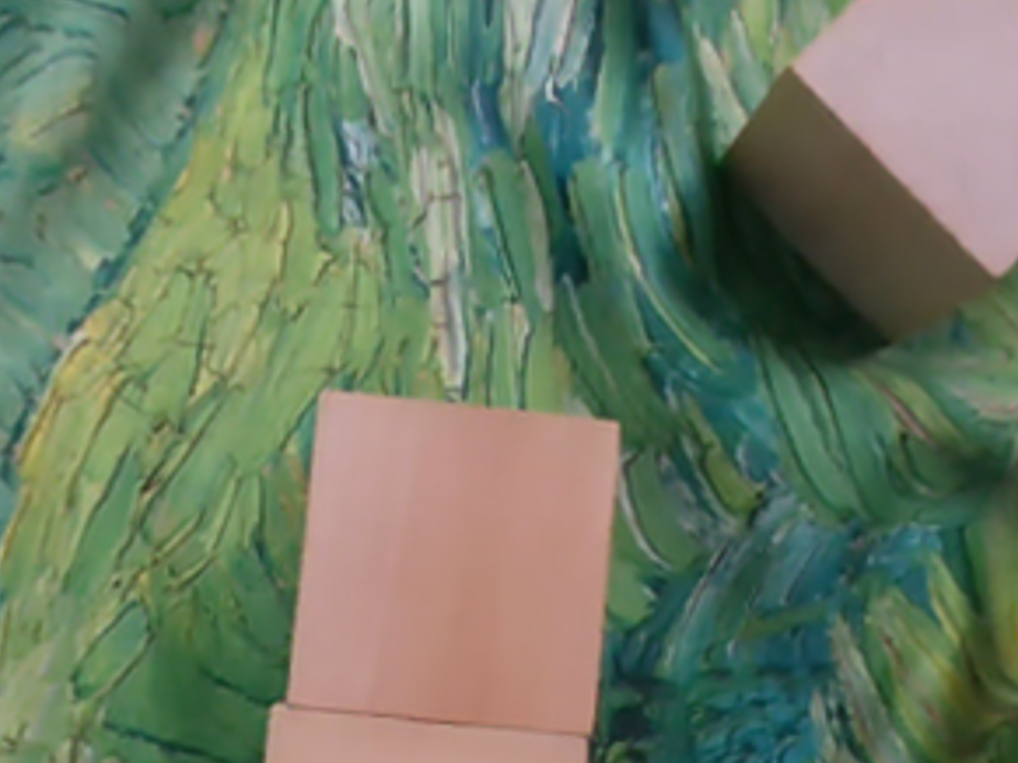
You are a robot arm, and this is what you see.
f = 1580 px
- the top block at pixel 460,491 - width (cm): 5.7
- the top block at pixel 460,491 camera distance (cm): 29.8
